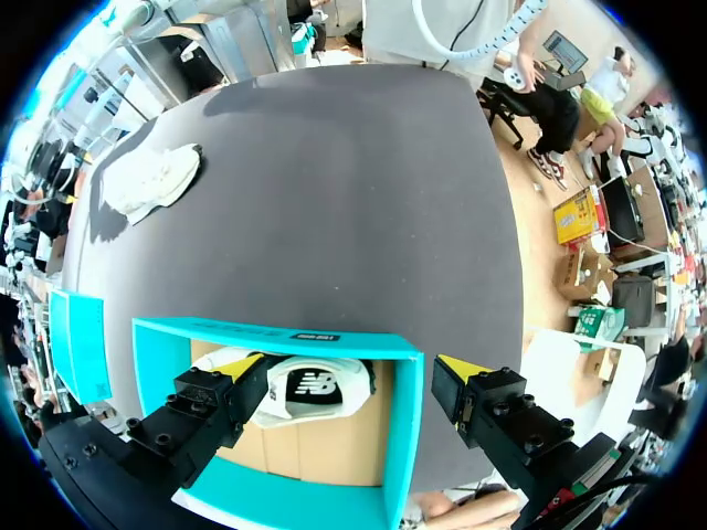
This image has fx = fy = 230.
**Seen from the camera, which is farther off, the spot at pixel (537, 318) or the spot at pixel (383, 306)? Use a full sentence.**
Comparing how far the spot at pixel (537, 318) and the spot at pixel (383, 306) are from the camera, the farther is the spot at pixel (537, 318).

**At what distance from the camera does the spot at pixel (240, 171) appear? [cm] Use a full sentence.**
Seen from the camera, the spot at pixel (240, 171) lies at a depth of 39.2 centimeters.

**i need the depth for the spot at pixel (347, 293)
[cm] Use a full sentence.**
Looking through the camera, the spot at pixel (347, 293) is about 34.8 centimeters away.

**Less than 20 centimeters from the camera: is that where the spot at pixel (218, 281) is? Reply YES or NO.**
NO

**At what distance from the camera does the spot at pixel (402, 207) appear? [cm] Use a full sentence.**
From the viewpoint of this photo, the spot at pixel (402, 207) is 36.5 centimeters away.

